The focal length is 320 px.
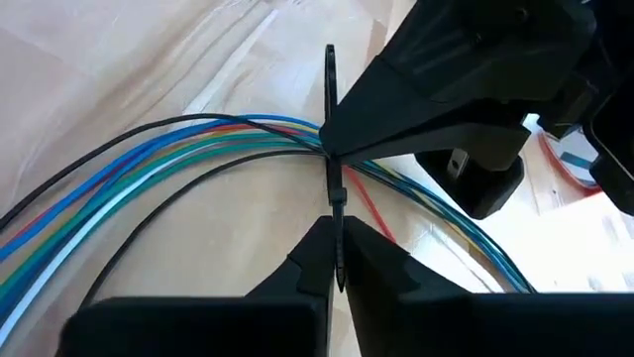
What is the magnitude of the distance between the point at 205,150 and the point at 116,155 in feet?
0.12

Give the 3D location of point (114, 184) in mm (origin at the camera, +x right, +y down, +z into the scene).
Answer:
(-81, 2, 127)

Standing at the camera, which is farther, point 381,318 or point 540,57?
point 540,57

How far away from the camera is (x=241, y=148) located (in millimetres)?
163

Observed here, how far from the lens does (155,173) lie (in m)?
0.14

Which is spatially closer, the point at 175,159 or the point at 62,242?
the point at 62,242

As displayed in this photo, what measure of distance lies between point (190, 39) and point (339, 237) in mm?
152

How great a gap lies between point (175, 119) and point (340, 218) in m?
0.10

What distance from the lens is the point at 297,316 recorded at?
0.115 feet

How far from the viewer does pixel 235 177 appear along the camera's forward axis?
153 mm

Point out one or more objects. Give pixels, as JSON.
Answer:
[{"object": "ziptie", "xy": [330, 89]}]

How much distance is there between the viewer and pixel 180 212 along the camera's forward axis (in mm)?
133

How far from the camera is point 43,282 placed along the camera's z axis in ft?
0.34

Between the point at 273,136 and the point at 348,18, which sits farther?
the point at 348,18

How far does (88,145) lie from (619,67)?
0.675ft

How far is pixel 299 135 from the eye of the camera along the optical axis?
0.604ft

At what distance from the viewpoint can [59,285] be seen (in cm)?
10.5

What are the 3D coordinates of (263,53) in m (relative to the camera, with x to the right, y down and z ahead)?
(-0.034, -0.080, 0.203)
